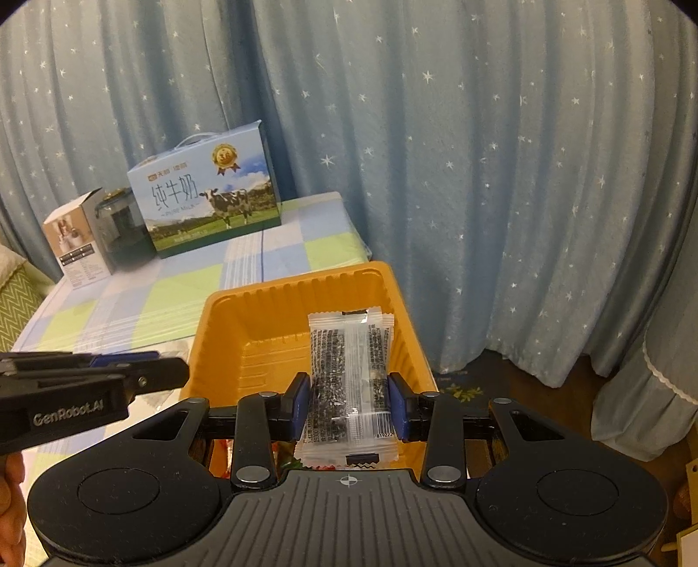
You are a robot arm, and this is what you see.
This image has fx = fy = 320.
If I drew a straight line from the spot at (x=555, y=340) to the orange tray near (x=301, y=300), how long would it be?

96.0 centimetres

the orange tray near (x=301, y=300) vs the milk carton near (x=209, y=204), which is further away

the milk carton

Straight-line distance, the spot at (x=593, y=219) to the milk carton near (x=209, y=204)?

91.9 centimetres

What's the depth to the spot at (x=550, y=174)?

69.7 centimetres

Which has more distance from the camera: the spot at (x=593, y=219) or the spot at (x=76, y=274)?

the spot at (x=593, y=219)

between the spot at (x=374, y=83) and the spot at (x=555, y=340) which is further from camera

the spot at (x=555, y=340)

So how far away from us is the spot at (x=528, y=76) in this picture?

54.0 centimetres

